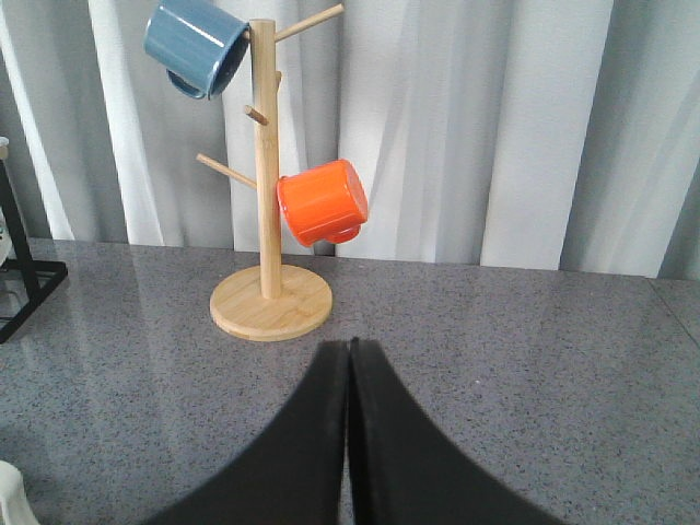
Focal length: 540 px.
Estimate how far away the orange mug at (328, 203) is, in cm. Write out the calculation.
Real size ≈ 8.3 cm
Edges: (285, 217), (364, 193)
Apparent size = √((364 - 285)² + (217 - 193)²) = 83 px
Depth = focal length · real size / apparent size = 540 · 8.3 / 83 = 54.0 cm
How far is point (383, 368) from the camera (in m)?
0.097
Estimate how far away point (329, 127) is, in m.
0.642
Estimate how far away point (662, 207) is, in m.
0.622
